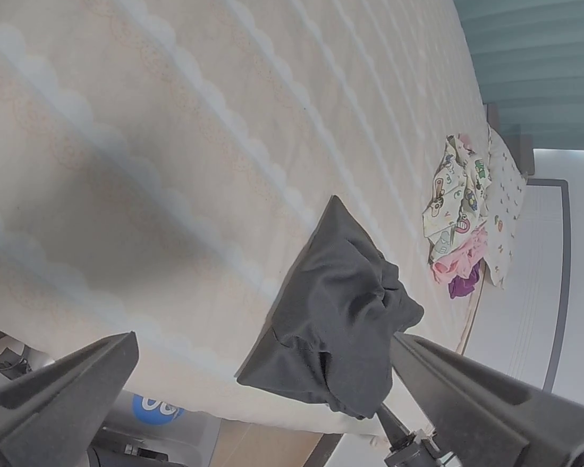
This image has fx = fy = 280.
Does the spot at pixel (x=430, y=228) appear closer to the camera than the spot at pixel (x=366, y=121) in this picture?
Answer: nope
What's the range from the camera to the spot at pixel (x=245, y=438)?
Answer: around 92.1 centimetres
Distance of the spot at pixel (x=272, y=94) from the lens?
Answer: around 21.4 centimetres
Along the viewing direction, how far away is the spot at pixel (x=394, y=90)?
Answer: around 37.6 centimetres
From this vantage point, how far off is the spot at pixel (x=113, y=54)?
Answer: around 12.1 centimetres
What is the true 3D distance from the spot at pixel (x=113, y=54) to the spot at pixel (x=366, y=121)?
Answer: around 28.7 centimetres
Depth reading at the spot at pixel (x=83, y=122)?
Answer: around 11.8 centimetres
